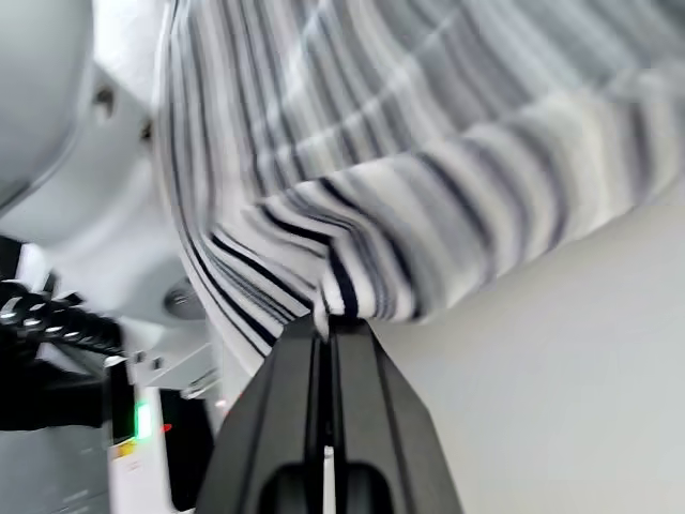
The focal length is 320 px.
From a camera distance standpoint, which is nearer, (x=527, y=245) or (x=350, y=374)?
(x=350, y=374)

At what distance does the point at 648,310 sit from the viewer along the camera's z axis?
117 mm

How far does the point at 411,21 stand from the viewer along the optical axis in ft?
0.411

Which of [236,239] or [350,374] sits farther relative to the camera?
[236,239]

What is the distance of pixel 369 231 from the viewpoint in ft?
0.286

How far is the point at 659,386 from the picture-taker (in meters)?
0.111

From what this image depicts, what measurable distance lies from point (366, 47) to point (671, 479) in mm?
185

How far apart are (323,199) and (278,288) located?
0.031 metres

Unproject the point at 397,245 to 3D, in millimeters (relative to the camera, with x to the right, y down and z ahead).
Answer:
(15, -9, 86)

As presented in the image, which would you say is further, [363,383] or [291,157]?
[291,157]

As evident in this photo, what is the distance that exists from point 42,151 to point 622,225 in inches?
8.19

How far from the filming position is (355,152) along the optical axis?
11.2 cm

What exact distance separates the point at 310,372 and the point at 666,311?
13.2 centimetres

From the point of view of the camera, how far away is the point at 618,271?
116 mm

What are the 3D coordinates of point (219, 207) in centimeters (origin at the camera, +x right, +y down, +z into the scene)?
(-4.6, -2.8, 12.5)

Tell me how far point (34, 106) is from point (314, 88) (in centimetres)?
9.4

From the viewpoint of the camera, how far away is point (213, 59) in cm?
14.7

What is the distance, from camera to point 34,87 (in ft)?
0.331

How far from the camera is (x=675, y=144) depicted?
93 millimetres

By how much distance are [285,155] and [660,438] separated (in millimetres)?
164

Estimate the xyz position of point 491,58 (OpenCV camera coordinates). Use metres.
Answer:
(0.053, -0.077, 0.113)
